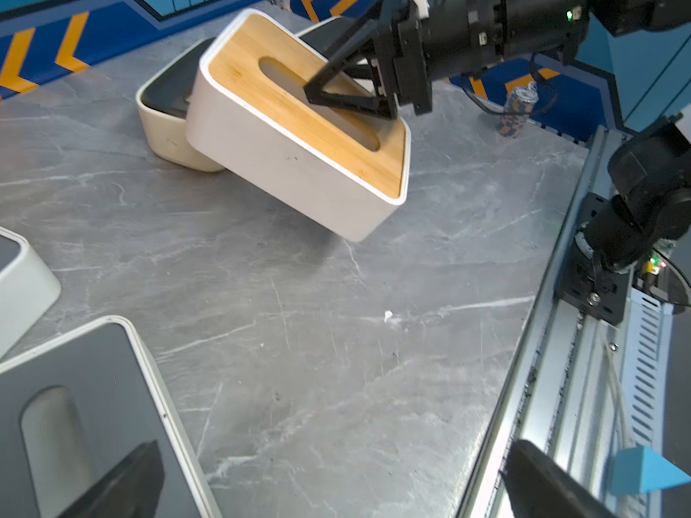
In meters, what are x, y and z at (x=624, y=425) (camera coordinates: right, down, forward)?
(0.249, 0.139, 0.326)

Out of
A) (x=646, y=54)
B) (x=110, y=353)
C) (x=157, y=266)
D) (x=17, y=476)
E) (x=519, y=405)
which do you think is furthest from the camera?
(x=646, y=54)

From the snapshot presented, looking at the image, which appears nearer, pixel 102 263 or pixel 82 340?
pixel 82 340

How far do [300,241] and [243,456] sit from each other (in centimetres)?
20.8

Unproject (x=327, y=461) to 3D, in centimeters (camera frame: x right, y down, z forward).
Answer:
(-1.4, 14.9, 28.1)

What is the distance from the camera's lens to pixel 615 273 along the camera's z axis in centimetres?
42.8

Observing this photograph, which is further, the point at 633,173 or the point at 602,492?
the point at 633,173

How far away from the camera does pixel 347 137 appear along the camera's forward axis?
0.290 metres

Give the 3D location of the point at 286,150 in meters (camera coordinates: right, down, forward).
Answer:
(-0.043, -0.074, 0.259)

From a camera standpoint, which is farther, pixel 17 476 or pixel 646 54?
pixel 646 54

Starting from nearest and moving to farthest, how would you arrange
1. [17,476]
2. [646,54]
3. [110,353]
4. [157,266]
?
[17,476] < [110,353] < [157,266] < [646,54]

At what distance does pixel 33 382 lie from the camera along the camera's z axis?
0.751ft

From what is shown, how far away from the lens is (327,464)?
27.9cm

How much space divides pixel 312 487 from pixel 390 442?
7.0cm

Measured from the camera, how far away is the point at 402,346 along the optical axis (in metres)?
0.345

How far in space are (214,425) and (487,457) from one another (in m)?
0.225

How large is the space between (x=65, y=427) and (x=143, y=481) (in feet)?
0.645

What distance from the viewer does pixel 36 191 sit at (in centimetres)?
39.5

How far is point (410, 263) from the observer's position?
1.326 ft

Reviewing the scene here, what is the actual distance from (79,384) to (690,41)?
2.677 ft

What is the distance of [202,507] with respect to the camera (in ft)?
0.675

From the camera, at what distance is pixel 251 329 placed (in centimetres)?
33.4

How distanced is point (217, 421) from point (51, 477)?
0.345 feet
